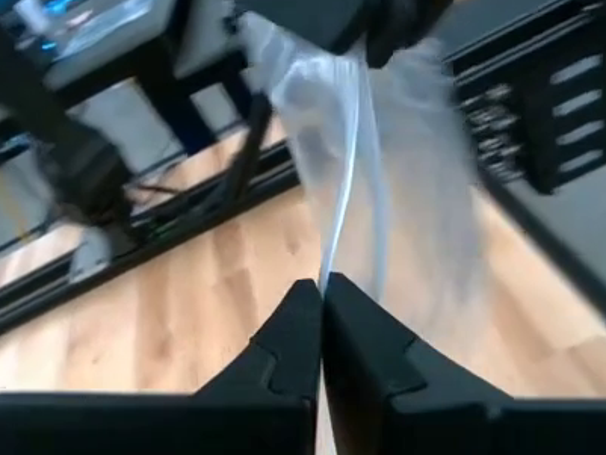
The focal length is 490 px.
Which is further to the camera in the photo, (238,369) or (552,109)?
(552,109)

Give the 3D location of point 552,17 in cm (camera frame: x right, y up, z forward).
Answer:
(28.1, 23.7, 56.0)

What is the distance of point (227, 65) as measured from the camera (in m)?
0.828

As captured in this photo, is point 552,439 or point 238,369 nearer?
point 552,439

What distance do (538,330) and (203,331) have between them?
0.935ft

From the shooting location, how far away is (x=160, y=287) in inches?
21.03

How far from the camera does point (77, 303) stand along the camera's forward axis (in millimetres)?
575

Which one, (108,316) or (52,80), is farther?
(52,80)

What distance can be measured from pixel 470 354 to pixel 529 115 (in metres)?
0.338

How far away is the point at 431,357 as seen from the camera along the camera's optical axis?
2.74 inches

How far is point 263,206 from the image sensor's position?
0.561 metres

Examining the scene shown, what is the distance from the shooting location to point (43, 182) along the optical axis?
1.609ft

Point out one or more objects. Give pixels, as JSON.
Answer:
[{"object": "thin clear film", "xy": [340, 138]}]

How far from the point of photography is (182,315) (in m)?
0.491

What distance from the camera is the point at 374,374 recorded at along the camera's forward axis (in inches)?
2.63

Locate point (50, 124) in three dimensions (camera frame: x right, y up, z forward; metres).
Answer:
(-0.248, 0.101, 0.464)

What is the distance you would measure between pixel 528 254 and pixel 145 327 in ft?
1.193

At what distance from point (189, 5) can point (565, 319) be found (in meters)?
0.957
